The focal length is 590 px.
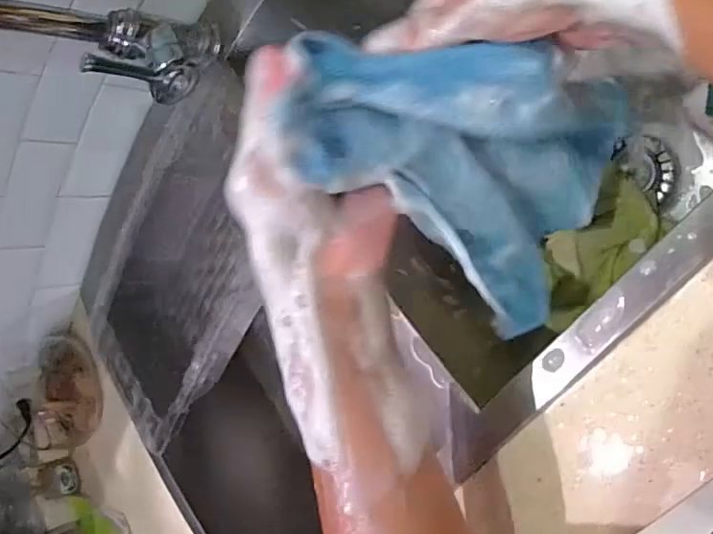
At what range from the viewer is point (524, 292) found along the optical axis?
344 millimetres

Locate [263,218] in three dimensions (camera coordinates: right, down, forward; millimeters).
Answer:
(-42, -22, 263)

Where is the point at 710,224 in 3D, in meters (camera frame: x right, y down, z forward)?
(0.183, -0.027, 0.272)

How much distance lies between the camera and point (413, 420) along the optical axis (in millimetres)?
289

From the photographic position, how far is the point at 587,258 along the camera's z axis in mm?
457

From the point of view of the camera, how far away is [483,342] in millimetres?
515

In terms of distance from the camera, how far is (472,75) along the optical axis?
0.254 metres

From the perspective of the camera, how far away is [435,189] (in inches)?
11.81

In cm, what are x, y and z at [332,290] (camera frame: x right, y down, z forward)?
(-1.1, 1.1, 27.5)

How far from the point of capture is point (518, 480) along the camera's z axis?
35.0cm

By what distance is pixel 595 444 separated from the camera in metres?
0.316

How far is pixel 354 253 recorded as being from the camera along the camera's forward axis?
27.6 cm
